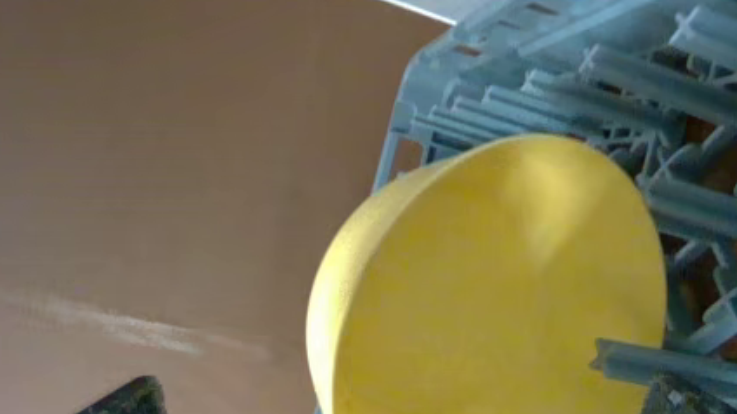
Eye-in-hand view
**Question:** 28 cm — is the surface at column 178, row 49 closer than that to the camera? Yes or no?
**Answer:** no

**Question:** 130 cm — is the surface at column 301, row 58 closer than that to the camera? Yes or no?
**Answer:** yes

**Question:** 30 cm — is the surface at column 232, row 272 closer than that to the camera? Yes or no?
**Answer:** no

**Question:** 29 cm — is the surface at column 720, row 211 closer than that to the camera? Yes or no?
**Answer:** yes

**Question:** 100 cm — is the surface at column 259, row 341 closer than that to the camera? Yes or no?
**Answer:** yes

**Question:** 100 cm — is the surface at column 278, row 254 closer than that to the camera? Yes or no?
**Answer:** yes

